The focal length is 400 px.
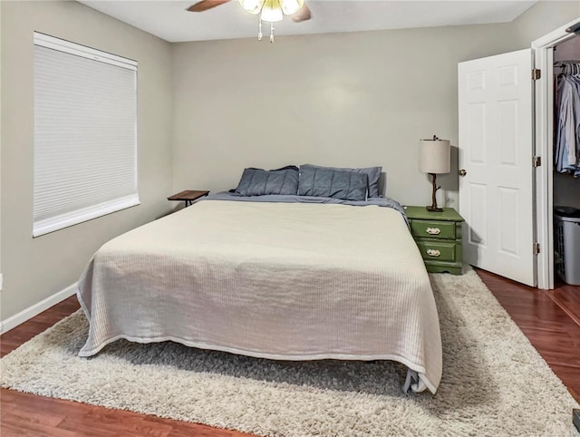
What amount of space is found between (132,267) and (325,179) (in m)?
2.35

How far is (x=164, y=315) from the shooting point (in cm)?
221

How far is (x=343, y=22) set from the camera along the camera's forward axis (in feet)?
12.6

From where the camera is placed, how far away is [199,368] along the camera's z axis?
7.14 feet

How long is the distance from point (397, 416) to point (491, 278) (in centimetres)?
231

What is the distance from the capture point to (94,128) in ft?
11.5

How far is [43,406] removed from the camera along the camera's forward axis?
187cm

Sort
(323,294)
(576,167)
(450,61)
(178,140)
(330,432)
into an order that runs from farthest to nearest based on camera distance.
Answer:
(178,140), (450,61), (576,167), (323,294), (330,432)

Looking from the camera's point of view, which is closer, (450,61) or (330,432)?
(330,432)

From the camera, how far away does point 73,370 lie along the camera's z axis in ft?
7.02

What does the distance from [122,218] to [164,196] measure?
869mm

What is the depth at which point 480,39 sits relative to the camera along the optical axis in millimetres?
3990

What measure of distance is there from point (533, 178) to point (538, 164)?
117mm

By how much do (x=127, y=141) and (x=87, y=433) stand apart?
9.69ft

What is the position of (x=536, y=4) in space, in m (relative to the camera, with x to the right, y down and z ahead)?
(2.10, -1.82, 3.36)

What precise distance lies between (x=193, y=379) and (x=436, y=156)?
2990mm

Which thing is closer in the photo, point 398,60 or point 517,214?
point 517,214

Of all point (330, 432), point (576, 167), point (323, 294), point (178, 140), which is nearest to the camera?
point (330, 432)

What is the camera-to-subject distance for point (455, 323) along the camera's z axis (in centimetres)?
270

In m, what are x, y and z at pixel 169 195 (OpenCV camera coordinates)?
(-1.48, -0.28, 4.85)

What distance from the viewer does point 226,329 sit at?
7.04 ft

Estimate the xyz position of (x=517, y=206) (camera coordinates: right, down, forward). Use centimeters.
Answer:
(199, -11, 346)

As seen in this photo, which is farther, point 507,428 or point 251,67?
point 251,67
